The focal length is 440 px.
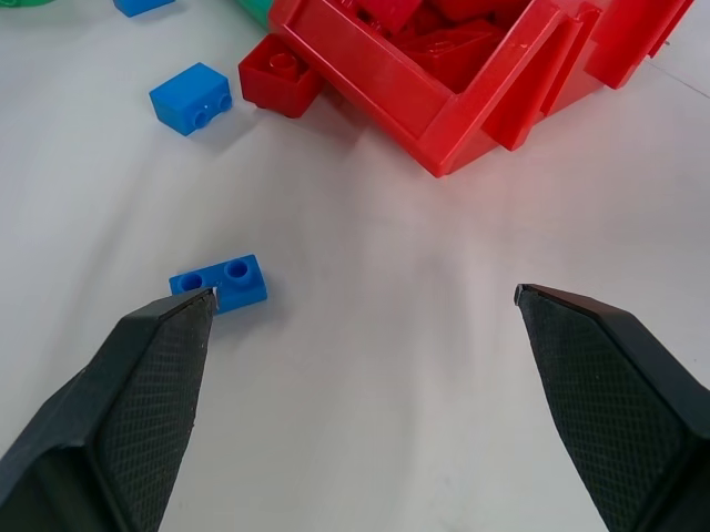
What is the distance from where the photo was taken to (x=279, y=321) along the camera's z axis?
0.16 metres

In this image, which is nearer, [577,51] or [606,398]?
[606,398]

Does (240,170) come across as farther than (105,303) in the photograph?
Yes

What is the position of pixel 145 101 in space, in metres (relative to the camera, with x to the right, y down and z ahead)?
(-0.101, -0.081, 0.216)

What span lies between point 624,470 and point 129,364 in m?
0.07

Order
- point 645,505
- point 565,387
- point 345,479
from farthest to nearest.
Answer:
point 345,479, point 565,387, point 645,505

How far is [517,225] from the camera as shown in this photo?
188 millimetres

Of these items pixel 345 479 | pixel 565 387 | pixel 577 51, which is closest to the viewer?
pixel 565 387

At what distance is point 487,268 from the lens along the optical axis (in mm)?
175

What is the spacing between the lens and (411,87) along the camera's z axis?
0.562ft

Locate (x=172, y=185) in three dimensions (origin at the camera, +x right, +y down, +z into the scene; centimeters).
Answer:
(-7.6, -3.4, 18.8)

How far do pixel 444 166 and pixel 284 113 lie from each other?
0.09 m

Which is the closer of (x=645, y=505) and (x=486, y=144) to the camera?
(x=645, y=505)

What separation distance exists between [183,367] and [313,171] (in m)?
0.13

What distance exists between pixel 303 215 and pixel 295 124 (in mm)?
56

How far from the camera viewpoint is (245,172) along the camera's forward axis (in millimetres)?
195

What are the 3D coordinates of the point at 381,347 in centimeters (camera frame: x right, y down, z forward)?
(1.1, 2.9, 15.5)

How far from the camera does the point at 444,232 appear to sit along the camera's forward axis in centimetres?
18.3

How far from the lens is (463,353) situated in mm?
155

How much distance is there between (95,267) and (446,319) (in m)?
0.13

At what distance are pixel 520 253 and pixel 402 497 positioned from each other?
0.10 m

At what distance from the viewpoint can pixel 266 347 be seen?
0.15 m

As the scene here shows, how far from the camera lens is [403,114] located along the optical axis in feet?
0.57
